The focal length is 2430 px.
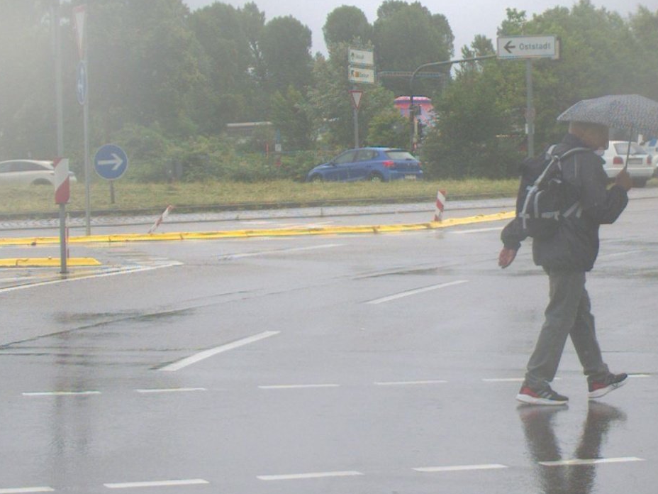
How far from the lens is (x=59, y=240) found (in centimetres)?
3250

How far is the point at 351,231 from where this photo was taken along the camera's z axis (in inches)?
1346

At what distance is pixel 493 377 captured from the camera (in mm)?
51072

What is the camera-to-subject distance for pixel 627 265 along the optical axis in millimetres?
13816

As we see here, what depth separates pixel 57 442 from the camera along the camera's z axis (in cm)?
2626
